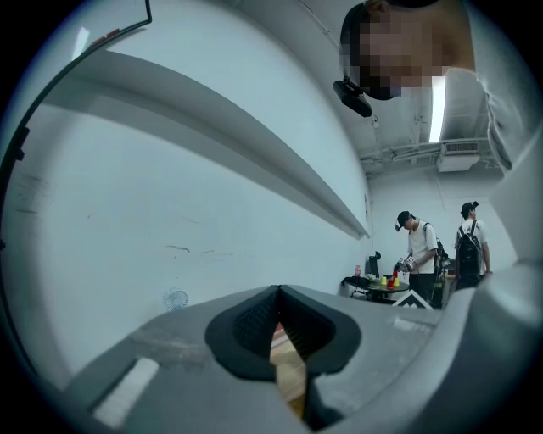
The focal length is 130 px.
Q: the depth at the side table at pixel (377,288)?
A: It's roughly 95 cm from the lens.
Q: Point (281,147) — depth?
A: It's about 54 cm away.
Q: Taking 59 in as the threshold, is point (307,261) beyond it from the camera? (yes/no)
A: No
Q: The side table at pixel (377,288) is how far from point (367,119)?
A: 227 cm or so.
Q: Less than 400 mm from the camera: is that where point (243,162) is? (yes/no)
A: No
